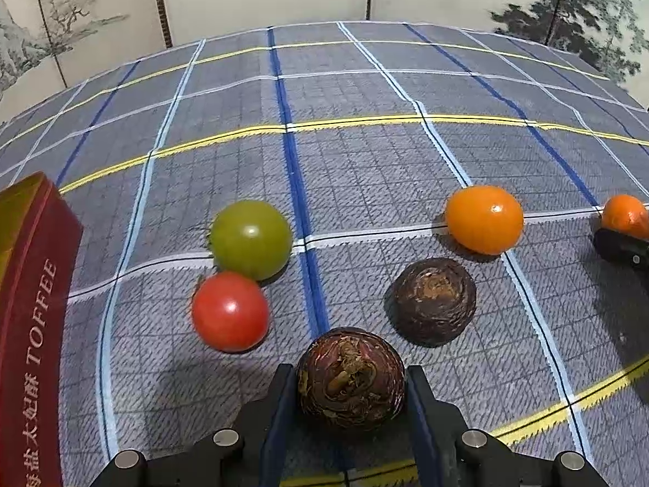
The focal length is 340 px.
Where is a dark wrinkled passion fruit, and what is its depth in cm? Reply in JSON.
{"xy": [351, 373], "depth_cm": 10.3}
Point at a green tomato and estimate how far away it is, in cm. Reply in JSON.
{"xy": [250, 237], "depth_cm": 13.0}
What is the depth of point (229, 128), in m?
0.22
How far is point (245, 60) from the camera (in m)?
0.31
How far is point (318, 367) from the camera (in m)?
0.11
